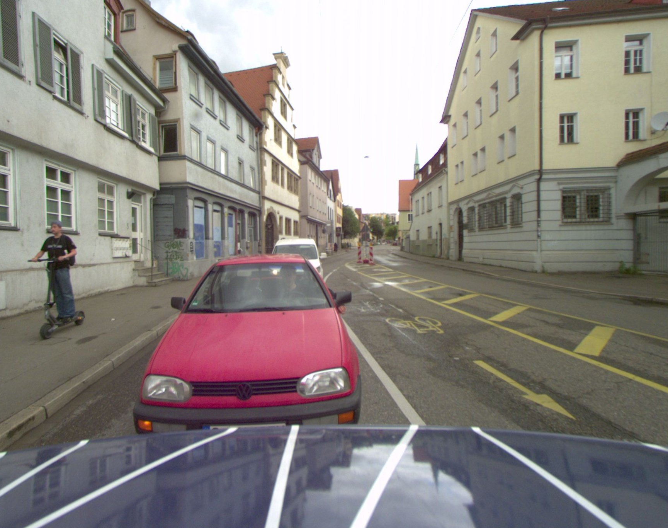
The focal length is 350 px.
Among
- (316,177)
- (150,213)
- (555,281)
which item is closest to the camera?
(150,213)

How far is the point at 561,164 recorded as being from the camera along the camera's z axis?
16280 mm

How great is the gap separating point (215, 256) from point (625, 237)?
707 inches

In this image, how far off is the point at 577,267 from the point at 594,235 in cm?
154

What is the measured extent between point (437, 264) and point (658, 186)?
1088 cm

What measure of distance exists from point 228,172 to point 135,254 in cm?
770

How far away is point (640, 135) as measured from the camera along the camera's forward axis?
16373 millimetres

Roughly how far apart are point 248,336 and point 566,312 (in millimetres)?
8326

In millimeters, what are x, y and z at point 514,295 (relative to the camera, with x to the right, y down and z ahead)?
(5401, 942, 11536)

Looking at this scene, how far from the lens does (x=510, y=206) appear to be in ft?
61.8

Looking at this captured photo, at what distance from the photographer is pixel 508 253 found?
1923cm

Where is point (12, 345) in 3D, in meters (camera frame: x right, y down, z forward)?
(-5.14, 1.30, 5.10)

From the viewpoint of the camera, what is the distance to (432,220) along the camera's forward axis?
33.7m

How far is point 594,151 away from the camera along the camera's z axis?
639 inches

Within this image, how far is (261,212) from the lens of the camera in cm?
2349

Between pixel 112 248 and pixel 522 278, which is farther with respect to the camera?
pixel 522 278

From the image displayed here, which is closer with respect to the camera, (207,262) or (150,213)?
(150,213)

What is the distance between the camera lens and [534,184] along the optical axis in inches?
655

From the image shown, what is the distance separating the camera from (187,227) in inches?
534

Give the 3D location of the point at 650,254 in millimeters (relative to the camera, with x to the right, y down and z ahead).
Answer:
(13264, -448, 16633)

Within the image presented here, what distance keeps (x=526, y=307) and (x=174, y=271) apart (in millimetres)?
12042

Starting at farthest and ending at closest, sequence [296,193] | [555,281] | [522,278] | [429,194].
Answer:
[429,194] → [296,193] → [522,278] → [555,281]
